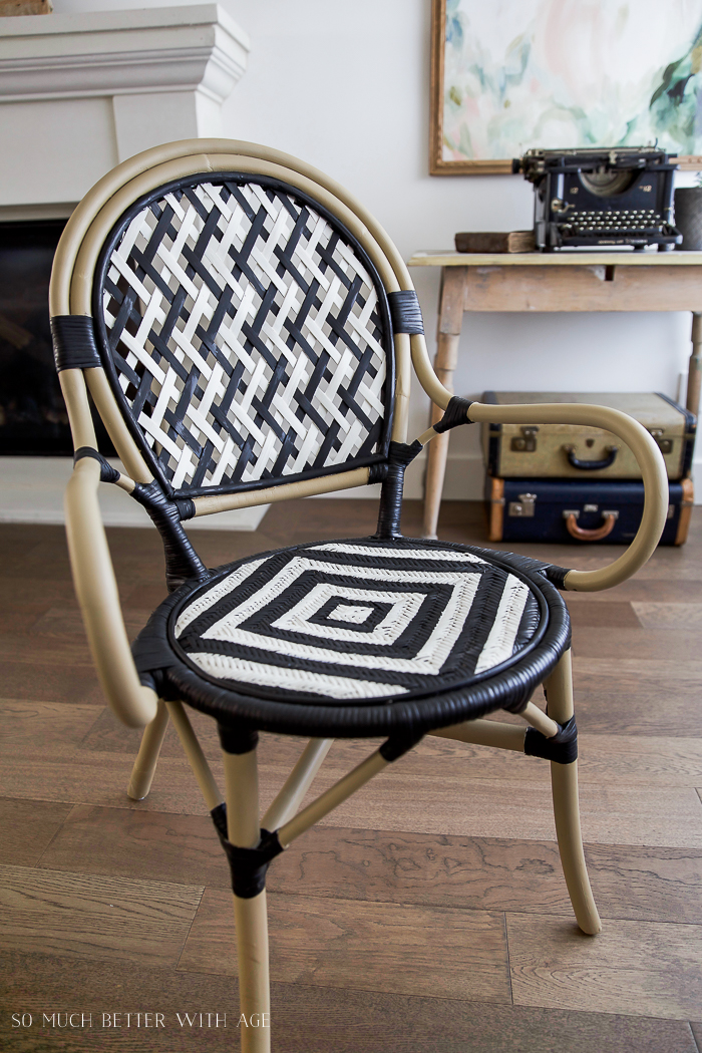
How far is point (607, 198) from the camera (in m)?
1.714
